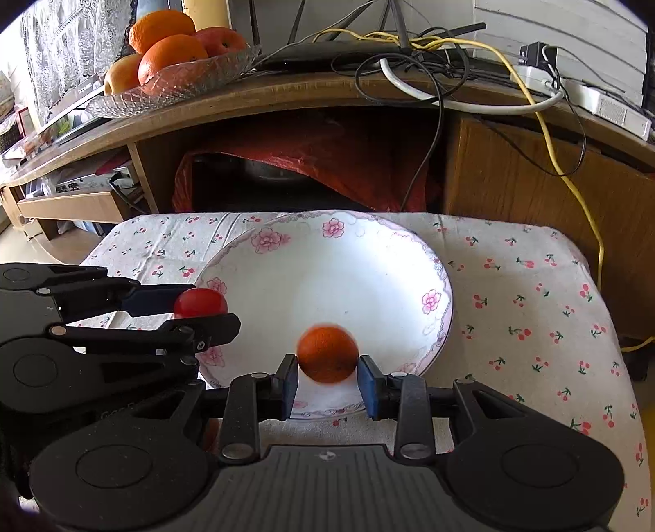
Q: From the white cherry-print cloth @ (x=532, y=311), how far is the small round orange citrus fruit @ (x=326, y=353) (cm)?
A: 17.7
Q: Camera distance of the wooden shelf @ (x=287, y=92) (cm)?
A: 23.8
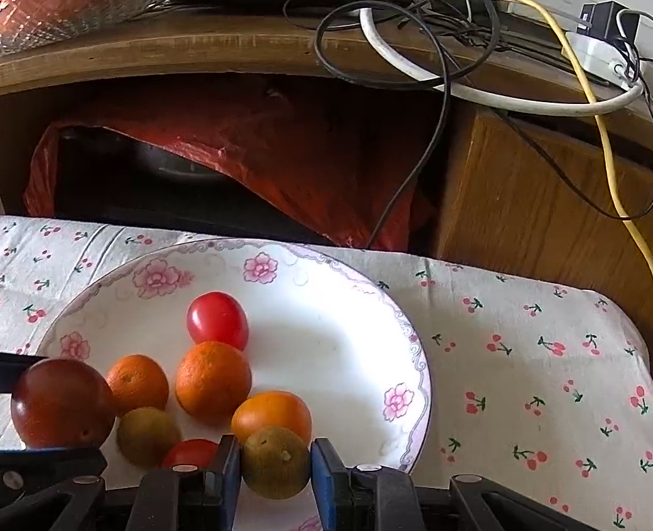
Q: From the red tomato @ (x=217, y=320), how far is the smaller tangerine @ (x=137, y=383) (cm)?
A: 5.1
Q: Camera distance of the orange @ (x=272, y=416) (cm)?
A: 15.0
